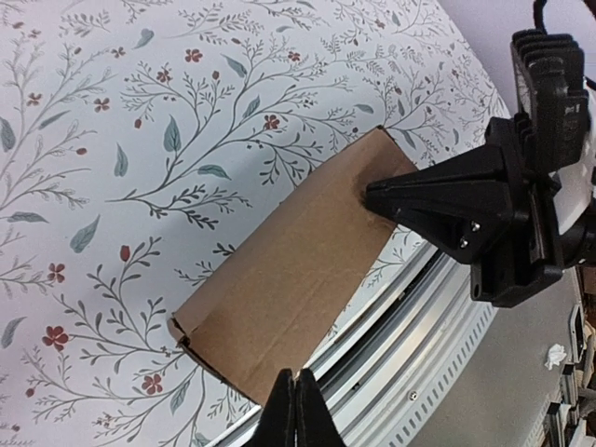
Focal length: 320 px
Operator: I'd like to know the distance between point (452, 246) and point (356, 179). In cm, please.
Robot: 7.2 cm
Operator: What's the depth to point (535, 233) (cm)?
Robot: That's 12.4 cm.
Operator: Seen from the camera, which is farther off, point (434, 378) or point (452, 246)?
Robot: It would be point (434, 378).
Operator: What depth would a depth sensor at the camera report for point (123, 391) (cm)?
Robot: 18.1 cm.
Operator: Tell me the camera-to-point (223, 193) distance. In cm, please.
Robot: Looks like 24.3 cm.
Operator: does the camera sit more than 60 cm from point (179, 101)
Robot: No
